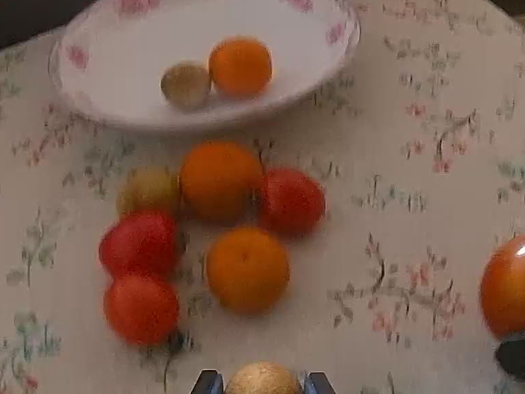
Along the camera's depth axis, is the orange fruit at 247,260 closer or farther than the white floral plate at 114,53?

closer

Is the width of the orange fruit at 247,260 larger than 0.02m? True or false?

True

With the white floral plate at 114,53 as the reference, is the orange fruit at 247,260 to its left or right in the image?

right

In the image, going from the white floral plate at 114,53 to the orange fruit at 247,260, is the direction up or down?

down

